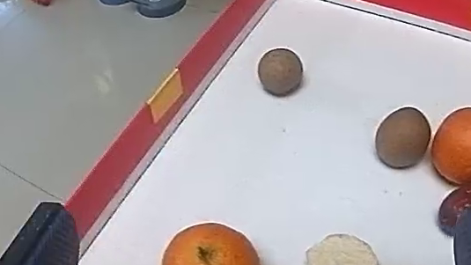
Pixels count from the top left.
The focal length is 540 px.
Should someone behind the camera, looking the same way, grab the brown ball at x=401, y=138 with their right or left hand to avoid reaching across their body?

right

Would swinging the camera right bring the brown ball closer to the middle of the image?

yes

